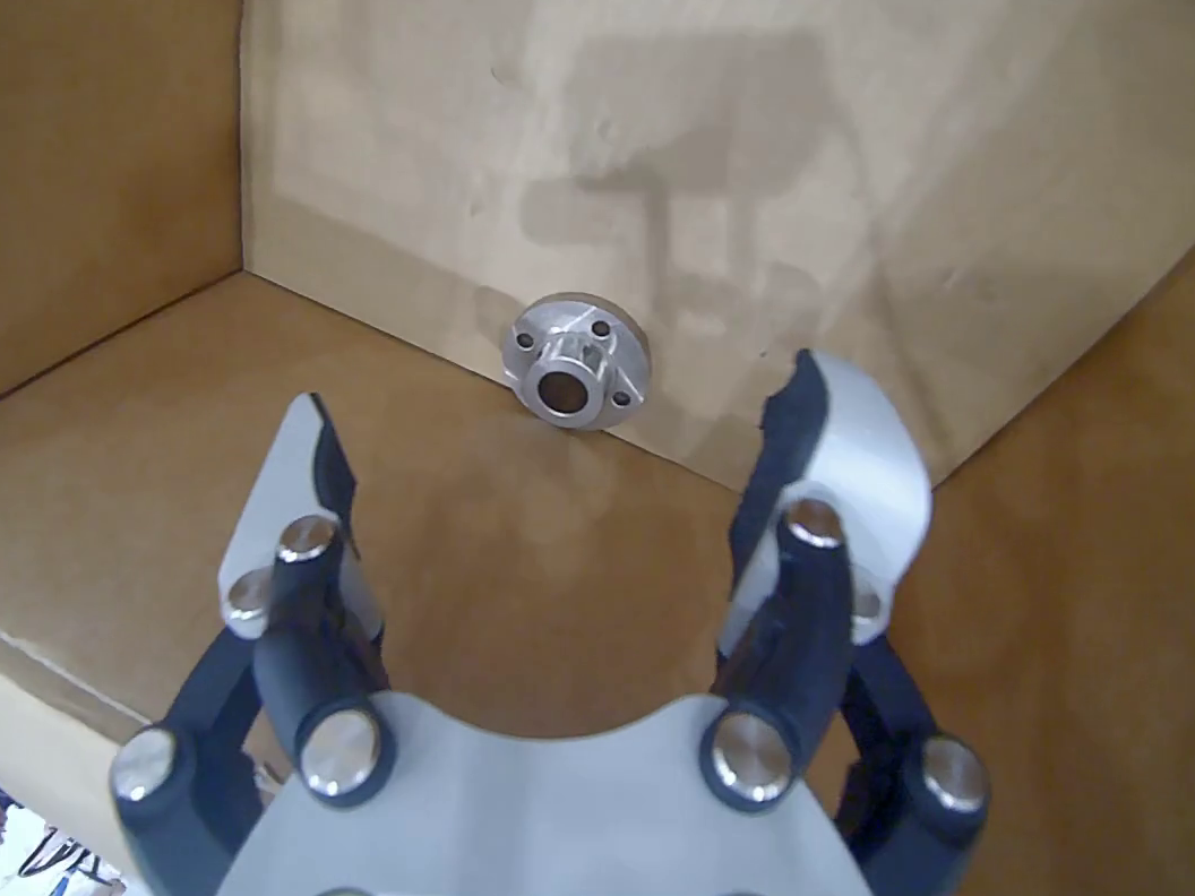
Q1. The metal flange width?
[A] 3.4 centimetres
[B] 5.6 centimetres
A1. [B] 5.6 centimetres

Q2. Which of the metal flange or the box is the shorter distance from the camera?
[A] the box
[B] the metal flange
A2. [A] the box

